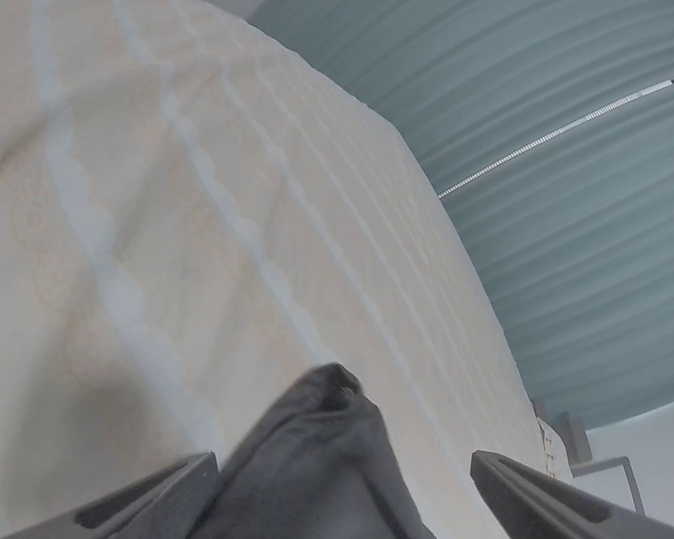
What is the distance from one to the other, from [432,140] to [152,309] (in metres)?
1.431

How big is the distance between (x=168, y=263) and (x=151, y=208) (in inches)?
1.14

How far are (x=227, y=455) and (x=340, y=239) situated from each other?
0.183 metres

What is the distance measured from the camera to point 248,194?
0.561 feet

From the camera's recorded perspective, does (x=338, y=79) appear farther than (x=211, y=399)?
Yes

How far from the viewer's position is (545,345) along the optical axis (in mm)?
1237

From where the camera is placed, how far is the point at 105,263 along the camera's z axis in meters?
0.087

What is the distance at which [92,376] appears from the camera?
67mm

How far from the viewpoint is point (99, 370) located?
2.72 inches

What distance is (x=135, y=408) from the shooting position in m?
0.072

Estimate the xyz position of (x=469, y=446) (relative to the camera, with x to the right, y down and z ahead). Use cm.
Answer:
(15.8, 20.2, 26.3)

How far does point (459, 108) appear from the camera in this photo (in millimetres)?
1171

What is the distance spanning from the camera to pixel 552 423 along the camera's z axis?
4.223 feet

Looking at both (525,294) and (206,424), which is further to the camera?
(525,294)

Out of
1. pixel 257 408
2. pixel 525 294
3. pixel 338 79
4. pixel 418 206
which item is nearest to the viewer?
pixel 257 408

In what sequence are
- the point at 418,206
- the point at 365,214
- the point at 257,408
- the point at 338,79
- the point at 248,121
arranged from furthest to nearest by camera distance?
the point at 338,79 → the point at 418,206 → the point at 365,214 → the point at 248,121 → the point at 257,408

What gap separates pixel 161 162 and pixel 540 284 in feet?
5.012

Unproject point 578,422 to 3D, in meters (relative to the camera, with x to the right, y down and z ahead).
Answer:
(1.560, 0.900, 1.231)

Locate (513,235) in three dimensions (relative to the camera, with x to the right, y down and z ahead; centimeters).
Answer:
(83.5, -19.0, 120.1)

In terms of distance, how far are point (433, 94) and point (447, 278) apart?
1126 mm

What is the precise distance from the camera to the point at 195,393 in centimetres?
9.1

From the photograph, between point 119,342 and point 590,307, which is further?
point 590,307
